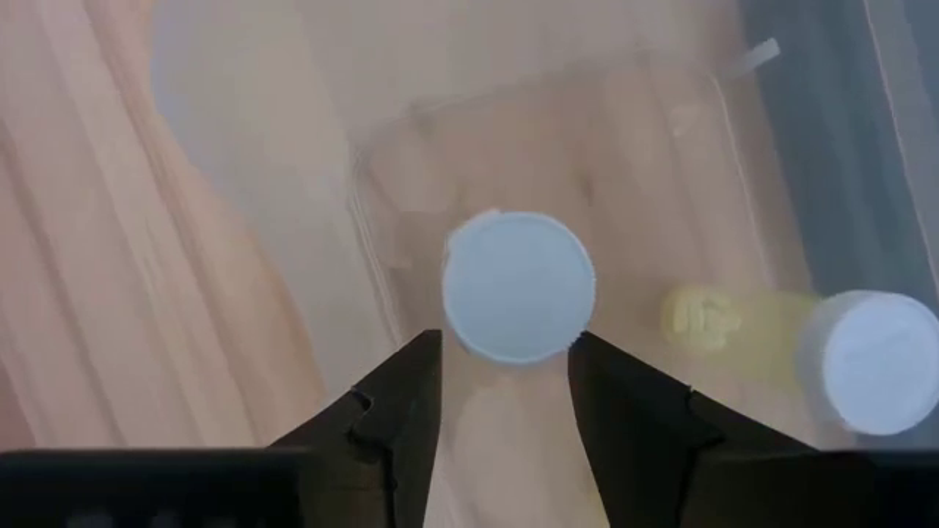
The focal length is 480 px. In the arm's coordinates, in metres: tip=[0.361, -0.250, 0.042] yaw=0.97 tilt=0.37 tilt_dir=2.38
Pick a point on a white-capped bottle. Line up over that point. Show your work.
White-capped bottle: pixel (521, 286)
Spot straight below the gripper: (512, 346)
Offset right in the picture: about -0.003 m
Offset up in the picture: about 0.015 m
Picture right, in the arm's axes = (cos(yaw), sin(yaw)) = (cos(0.97), sin(0.97)) = (0.565, 0.825)
Picture up, in the arm's axes = (-sin(yaw), cos(yaw)) = (-0.825, 0.565)
Move = offset right * picture right + offset up * picture up = -0.003 * (0.565, 0.825) + 0.015 * (-0.825, 0.565) = (-0.014, 0.006) m
New position = tip + move = (0.361, -0.250) + (-0.014, 0.006) = (0.347, -0.244) m
Length of the move = sqrt((-0.014)^2 + 0.006^2) = 0.015 m
Lined up to begin with (within 0.02 m)? 0.015 < 0.02, so yes
